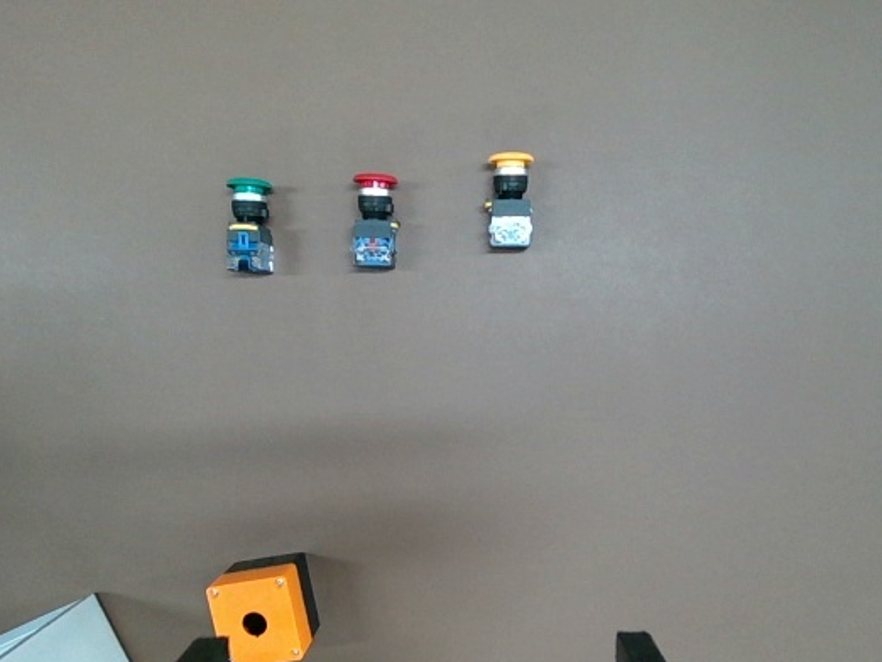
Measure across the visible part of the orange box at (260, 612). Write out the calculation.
Physical span ≈ 8.9 cm
Opposite edges: (213, 622), (314, 601)
Span in pixels = √((314 − 213)² + (622 − 601)²) = 103 px
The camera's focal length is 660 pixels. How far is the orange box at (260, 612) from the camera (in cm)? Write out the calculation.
Distance = focal length × physical span / span in pixels = 660 × 8.9 / 103 = 57.0 cm
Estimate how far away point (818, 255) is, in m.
0.577
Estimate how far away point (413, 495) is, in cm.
61.5
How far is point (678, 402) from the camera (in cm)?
59.7
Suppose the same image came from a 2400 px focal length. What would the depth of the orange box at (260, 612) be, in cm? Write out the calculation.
Distance = focal length × physical span / span in pixels = 2400 × 8.9 / 103 = 207.4 cm
